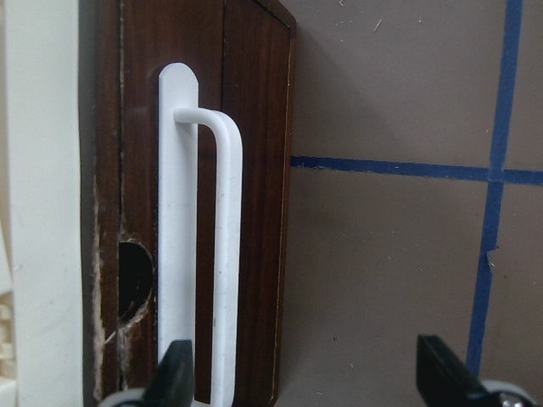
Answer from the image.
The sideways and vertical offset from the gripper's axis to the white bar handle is 2 inches left and 4 inches up.
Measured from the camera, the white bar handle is 7 inches away.
